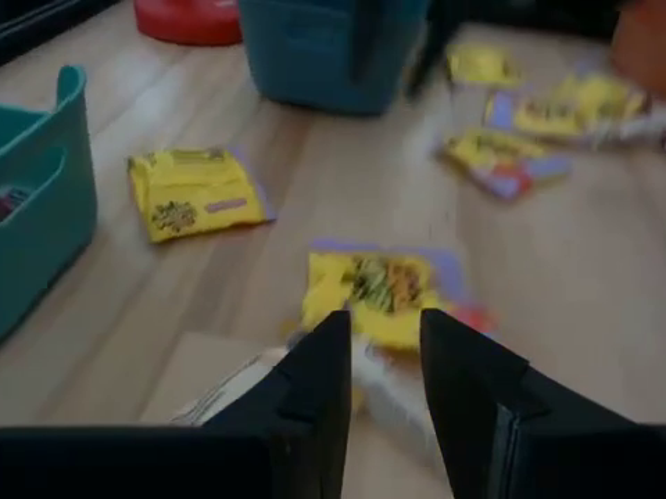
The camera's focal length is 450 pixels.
In this image, the depth of the sticks at (x=376, y=395) is roughly 169 millimetres.
The distance from the camera to the surface at (x=641, y=333) comes out to 223 millimetres.
From the lens, the surface at (x=509, y=189) is about 295 millimetres away.
The direct distance between the surface at (x=509, y=189) and the sticks at (x=376, y=395) works out to 187 millimetres.
From the viewpoint of this photo, the surface at (x=330, y=470) is 71 millimetres away.
Looking through the camera, the surface at (x=407, y=433) is about 168 millimetres away.
Looking through the camera, the surface at (x=497, y=255) is about 258 millimetres away.
